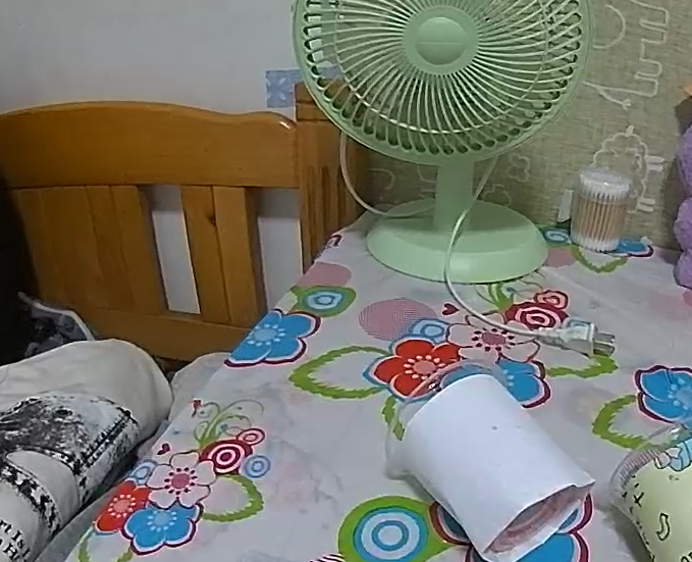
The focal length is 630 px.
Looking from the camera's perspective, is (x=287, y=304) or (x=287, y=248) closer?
(x=287, y=304)

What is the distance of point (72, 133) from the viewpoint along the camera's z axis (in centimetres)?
77.9

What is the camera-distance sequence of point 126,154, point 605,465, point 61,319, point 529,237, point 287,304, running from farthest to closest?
1. point 61,319
2. point 126,154
3. point 529,237
4. point 287,304
5. point 605,465

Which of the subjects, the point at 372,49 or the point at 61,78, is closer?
the point at 372,49

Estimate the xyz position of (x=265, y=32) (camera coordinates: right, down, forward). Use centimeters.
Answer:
(-9.9, -28.8, 68.0)

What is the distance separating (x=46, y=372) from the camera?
621 millimetres

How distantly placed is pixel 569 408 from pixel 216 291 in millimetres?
548

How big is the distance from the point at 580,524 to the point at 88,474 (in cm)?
41.2

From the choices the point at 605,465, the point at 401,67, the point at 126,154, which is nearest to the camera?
the point at 605,465

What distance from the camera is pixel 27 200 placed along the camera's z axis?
85.9cm

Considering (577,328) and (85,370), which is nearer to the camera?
(577,328)

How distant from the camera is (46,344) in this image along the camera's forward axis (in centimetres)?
87.9

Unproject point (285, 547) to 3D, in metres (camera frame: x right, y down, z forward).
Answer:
(-0.033, 0.132, 0.295)

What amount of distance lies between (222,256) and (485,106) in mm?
444

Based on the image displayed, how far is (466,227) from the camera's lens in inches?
23.50

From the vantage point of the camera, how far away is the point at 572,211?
2.060 feet

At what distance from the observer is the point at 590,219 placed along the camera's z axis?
60.4 cm

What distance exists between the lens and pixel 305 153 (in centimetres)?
68.4

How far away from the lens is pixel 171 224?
32.45 inches

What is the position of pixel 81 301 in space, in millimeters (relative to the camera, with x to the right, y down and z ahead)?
(-411, 15, 914)

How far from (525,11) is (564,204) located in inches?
10.78

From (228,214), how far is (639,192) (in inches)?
18.71

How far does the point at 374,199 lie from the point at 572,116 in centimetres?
24.3
